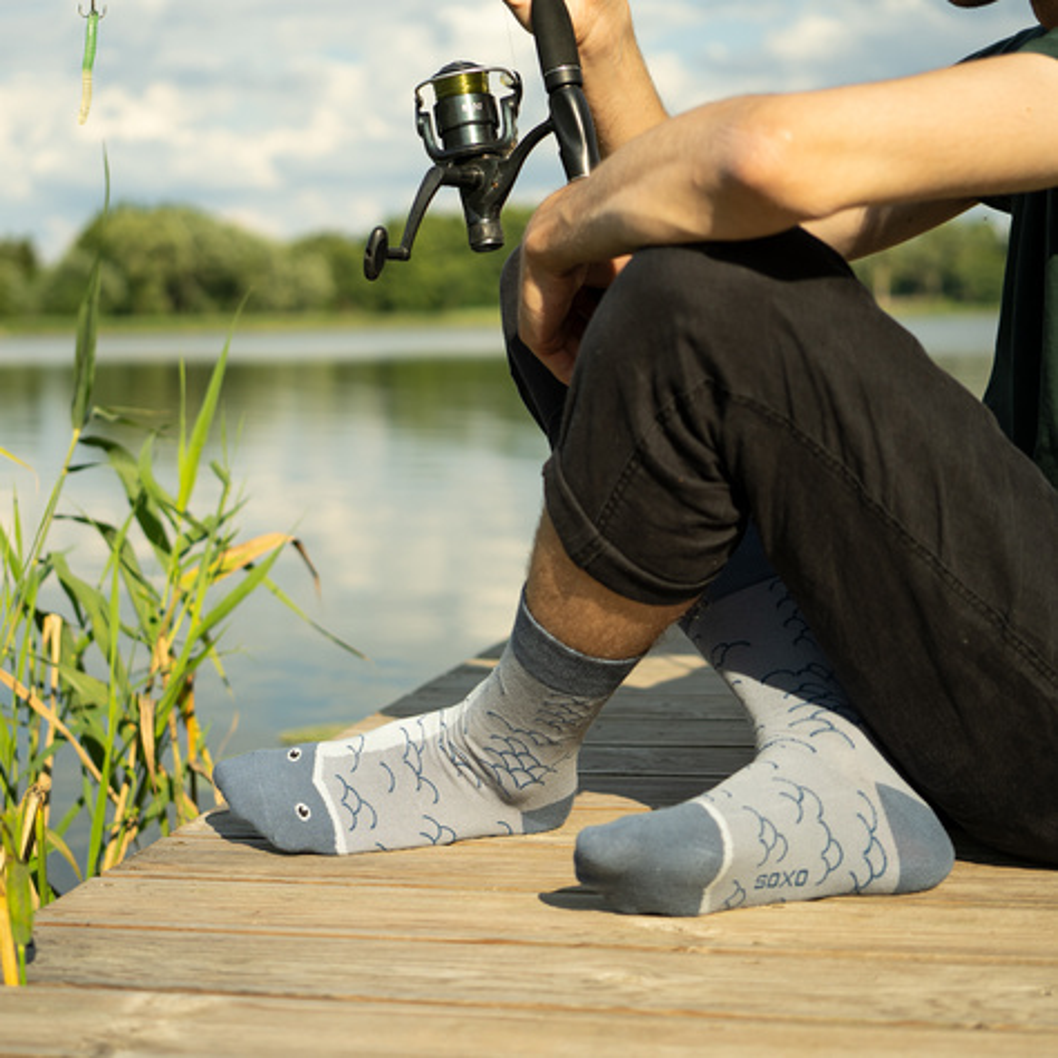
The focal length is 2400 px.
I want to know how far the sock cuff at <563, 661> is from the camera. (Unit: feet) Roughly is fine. 5 ft.
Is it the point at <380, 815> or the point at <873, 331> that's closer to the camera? The point at <873, 331>.
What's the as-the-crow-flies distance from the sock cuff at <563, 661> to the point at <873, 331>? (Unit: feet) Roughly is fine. 1 ft.
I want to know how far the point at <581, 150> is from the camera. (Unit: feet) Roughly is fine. 5 ft.
